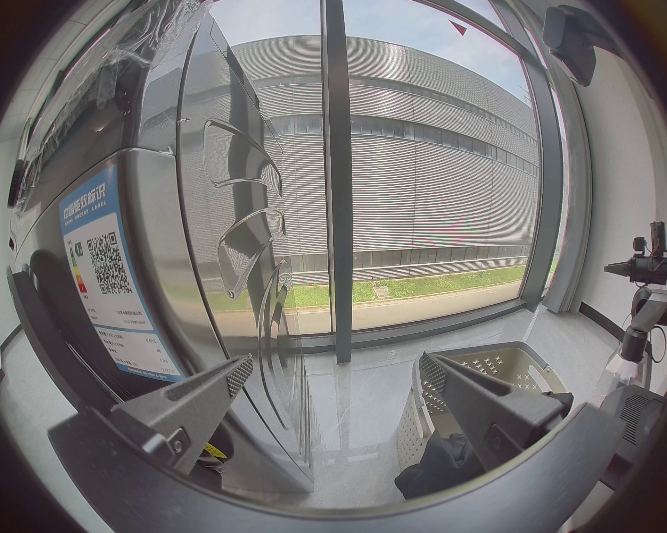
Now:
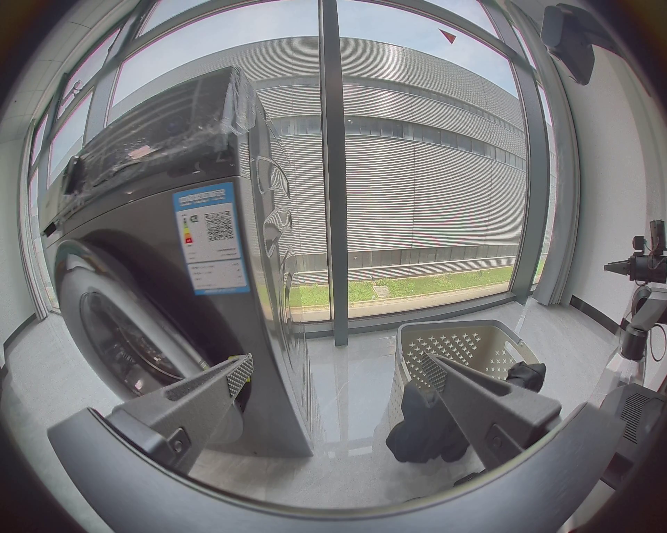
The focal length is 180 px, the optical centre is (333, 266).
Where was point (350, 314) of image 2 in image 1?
[353, 327]
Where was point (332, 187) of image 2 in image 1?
[336, 186]
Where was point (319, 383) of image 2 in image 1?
[318, 407]
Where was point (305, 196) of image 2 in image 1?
[306, 195]
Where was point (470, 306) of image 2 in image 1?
[480, 315]
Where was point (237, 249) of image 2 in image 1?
[143, 314]
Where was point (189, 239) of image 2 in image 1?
[82, 287]
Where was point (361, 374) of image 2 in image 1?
[365, 397]
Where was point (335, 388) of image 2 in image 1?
[337, 414]
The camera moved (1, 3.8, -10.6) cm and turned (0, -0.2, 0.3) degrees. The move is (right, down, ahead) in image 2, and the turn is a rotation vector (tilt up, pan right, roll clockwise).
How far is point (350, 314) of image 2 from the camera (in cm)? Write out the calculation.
In image 1: (353, 327)
Lens distortion: small
With the camera's turn undone = (353, 327) rotated by (0, 0.2, -0.3) degrees = (354, 327)
Shift in y = 327 - 314 = 13 px
Pixels from centre = 327 - 266 = 61 px
Depth = (focal length * move down - pixels from centre * move ahead) / shift = (180 * 3.8 - 61 * (-10.6)) / 13 = (684 - (-646.6)) / 13 = 1330.6 / 13 = 102.4 cm
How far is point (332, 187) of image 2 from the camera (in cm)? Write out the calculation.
In image 1: (336, 186)
Lens distortion: small
With the camera's turn undone = (336, 186) rotated by (0, 0.2, -0.3) degrees = (336, 186)
Shift in x = 336 - 332 = 4 px, too small to triangulate
Depth ~ 63.2 cm
